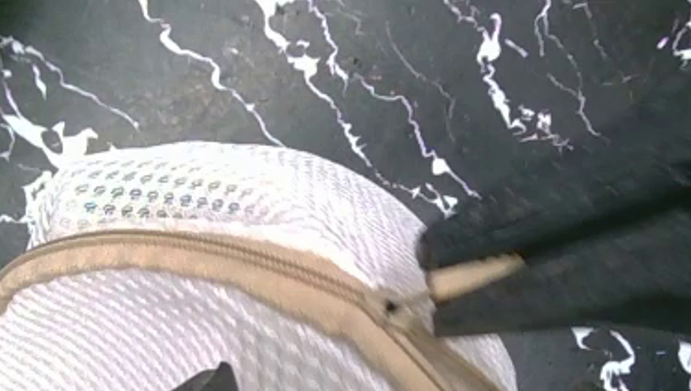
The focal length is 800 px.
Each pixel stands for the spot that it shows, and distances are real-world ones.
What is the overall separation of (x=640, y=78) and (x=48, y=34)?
25.2cm

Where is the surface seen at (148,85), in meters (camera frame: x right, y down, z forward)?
(-0.075, -0.041, 0.321)

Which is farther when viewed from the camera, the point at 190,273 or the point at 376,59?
the point at 376,59

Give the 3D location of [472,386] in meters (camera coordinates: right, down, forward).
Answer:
(0.022, 0.032, 0.132)

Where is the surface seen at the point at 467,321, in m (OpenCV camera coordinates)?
(0.020, 0.021, 0.128)

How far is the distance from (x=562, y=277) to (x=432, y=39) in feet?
0.795

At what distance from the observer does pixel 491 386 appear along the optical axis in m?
0.136

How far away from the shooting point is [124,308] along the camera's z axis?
154 mm

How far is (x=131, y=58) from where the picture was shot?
32.0 cm

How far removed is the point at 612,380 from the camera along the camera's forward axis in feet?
1.163

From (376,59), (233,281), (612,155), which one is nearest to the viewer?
(612,155)

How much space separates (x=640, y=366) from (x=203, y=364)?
272 millimetres

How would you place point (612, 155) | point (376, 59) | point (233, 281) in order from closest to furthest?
point (612, 155)
point (233, 281)
point (376, 59)

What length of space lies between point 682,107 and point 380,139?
23.2 cm

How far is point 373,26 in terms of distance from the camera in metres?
0.341

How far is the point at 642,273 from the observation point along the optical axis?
109 millimetres

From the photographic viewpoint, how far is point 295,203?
154mm

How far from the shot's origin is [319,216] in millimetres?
151

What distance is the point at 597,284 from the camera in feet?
0.371

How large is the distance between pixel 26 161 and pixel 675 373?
0.972 ft

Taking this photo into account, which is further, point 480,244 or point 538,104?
point 538,104

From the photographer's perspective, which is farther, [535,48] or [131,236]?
[535,48]
